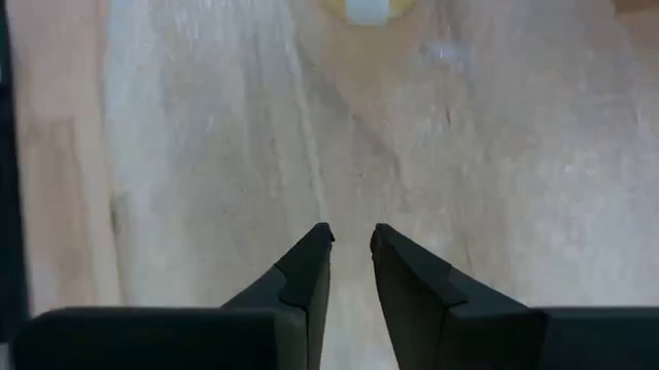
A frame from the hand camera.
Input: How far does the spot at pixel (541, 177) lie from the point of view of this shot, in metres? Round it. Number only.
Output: 0.15
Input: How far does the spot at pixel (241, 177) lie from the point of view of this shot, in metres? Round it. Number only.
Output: 0.16
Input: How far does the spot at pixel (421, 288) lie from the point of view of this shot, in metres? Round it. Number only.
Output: 0.07
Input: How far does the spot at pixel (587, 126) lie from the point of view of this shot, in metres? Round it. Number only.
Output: 0.15
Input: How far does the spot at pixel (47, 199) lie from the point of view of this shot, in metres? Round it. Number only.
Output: 0.17
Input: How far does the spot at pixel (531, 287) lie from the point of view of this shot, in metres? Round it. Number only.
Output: 0.15
